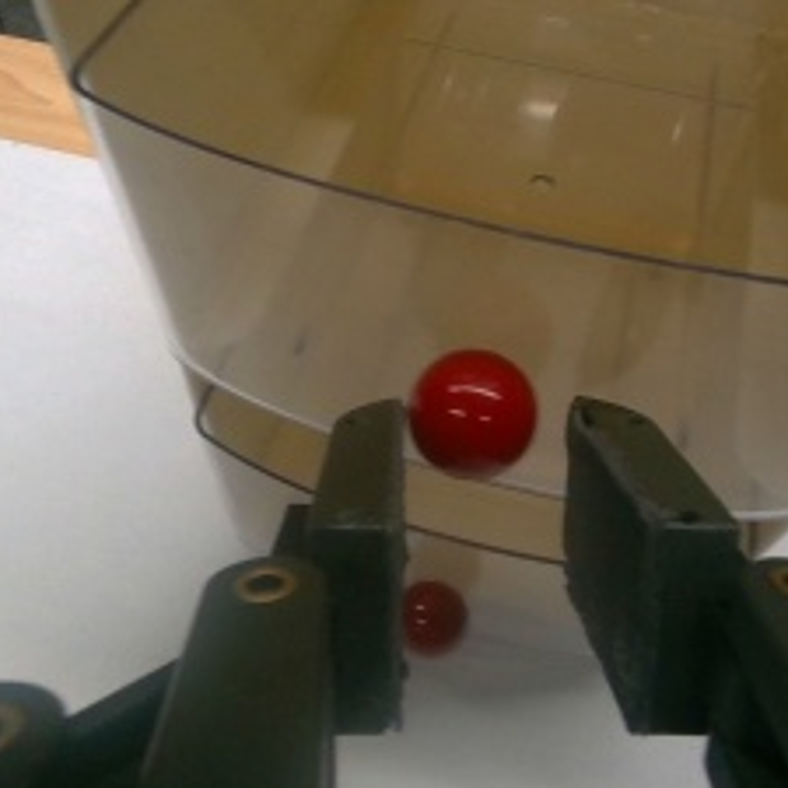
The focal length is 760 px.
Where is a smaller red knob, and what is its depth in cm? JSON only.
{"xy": [436, 618], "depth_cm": 16.8}
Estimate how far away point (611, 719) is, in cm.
21.5
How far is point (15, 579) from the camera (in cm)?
22.7
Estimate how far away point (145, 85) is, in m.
0.117
